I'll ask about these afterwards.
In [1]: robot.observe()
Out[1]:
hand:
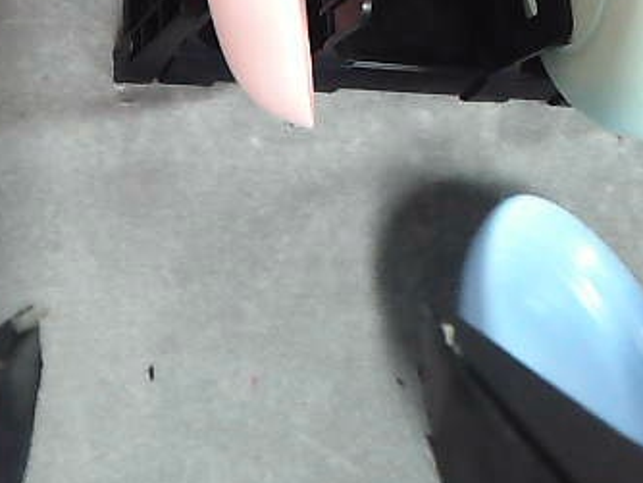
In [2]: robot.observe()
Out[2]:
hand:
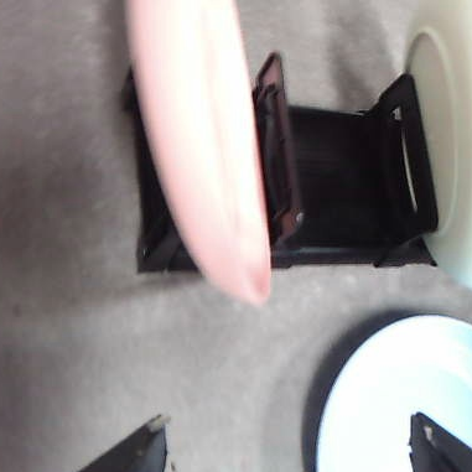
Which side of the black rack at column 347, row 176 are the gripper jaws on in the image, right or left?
left
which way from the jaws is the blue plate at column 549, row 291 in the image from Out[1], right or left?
right
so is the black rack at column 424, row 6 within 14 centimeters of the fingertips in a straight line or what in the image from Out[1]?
no
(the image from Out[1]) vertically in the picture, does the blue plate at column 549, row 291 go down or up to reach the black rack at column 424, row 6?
up
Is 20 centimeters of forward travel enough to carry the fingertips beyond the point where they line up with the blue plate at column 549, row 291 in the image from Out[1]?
no
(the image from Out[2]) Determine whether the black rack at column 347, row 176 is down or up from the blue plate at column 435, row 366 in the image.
up
